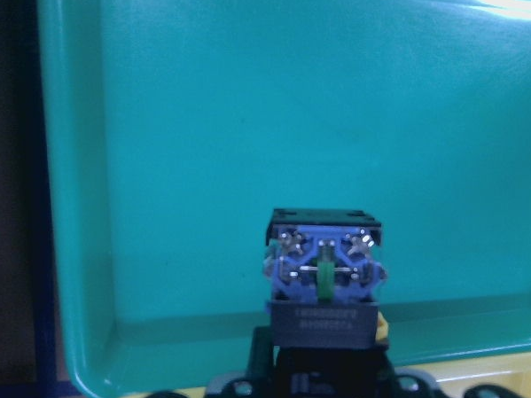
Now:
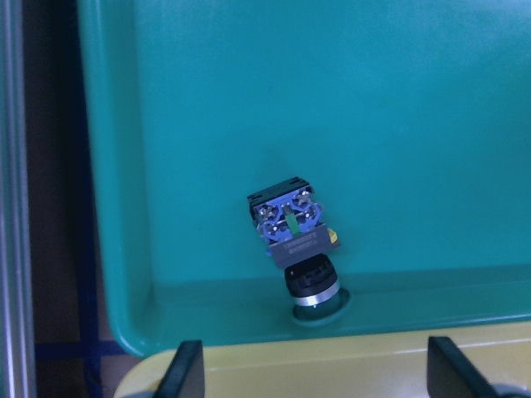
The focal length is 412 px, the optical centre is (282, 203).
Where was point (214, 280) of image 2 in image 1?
[180, 317]
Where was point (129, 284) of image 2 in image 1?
[89, 326]
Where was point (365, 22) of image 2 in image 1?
[340, 55]
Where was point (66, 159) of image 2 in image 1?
[22, 191]
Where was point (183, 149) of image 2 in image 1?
[149, 182]
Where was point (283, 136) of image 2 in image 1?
[254, 168]
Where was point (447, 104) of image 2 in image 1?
[421, 138]
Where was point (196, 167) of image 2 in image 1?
[163, 200]
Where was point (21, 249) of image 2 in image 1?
out of view
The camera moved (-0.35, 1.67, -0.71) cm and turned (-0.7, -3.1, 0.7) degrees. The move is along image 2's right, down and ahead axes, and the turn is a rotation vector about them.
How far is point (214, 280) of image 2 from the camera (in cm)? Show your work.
In image 1: (180, 317)
Lens distortion: small
With the camera's turn undone = (180, 317) rotated by (0.7, 3.1, -0.7) degrees = (205, 311)
Disparity in y = 311 - 280 = 31 px
Pixels from centre = 311 - 203 = 108 px
Depth = (focal length * move down - pixels from centre * move ahead) / disparity = (412 * 1.67 - 108 * (-0.71)) / 31 = (688.04 - (-76.68)) / 31 = 764.72 / 31 = 24.7 cm
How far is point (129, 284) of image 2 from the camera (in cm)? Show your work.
In image 1: (89, 326)
Lens distortion: small
With the camera's turn undone = (89, 326) rotated by (0.7, 3.1, -0.7) degrees = (118, 320)
Disparity in y = 320 - 284 = 36 px
Pixels from centre = 320 - 203 = 117 px
Depth = (focal length * move down - pixels from centre * move ahead) / disparity = (412 * 1.67 - 117 * (-0.71)) / 36 = (688.04 - (-83.07)) / 36 = 771.11 / 36 = 21.4 cm
